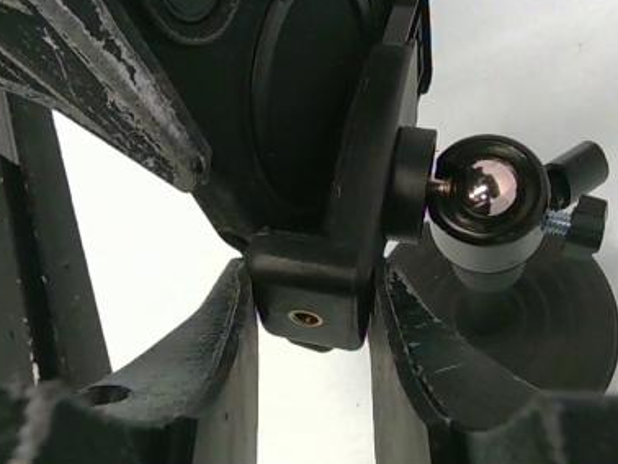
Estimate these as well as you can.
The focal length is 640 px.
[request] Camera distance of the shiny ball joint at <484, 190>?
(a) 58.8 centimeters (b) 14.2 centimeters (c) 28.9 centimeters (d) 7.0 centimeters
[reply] b
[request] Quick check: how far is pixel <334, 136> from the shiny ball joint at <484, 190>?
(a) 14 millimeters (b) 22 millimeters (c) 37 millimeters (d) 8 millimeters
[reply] c
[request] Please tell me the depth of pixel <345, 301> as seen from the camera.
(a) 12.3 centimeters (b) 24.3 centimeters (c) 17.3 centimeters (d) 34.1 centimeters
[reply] a
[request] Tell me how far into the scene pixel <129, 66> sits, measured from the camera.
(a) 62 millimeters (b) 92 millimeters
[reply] b
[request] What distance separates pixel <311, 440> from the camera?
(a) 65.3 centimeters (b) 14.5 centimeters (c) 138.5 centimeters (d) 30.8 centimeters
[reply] d
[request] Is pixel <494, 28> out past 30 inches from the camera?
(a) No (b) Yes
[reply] a
